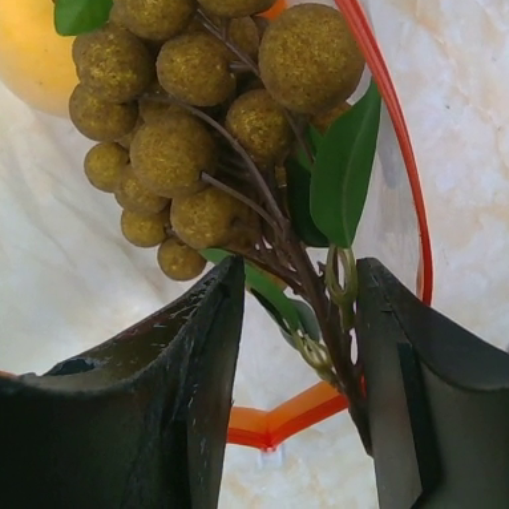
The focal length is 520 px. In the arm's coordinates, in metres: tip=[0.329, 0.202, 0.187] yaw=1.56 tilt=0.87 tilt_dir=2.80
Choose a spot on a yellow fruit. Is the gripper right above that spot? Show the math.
Yellow fruit: pixel (25, 51)
Going straight down, the gripper lands at: (300, 265)
Offset right in the picture: about -0.079 m
Offset up in the picture: about 0.069 m
Picture right, in the arm's axes = (cos(yaw), sin(yaw)) = (cos(1.56), sin(1.56)) = (0.011, 1.000)
Picture up, in the arm's axes = (-sin(yaw), cos(yaw)) = (-1.000, 0.011)
Move = offset right * picture right + offset up * picture up = -0.079 * (0.011, 1.000) + 0.069 * (-1.000, 0.011) = (-0.070, -0.078) m
Goal = tip + move = (0.329, 0.202) + (-0.070, -0.078) = (0.259, 0.124) m
Length of the move = sqrt((-0.070)^2 + (-0.078)^2) = 0.105 m
Lined up (within 0.02 m)? 0.105 >= 0.02, so no
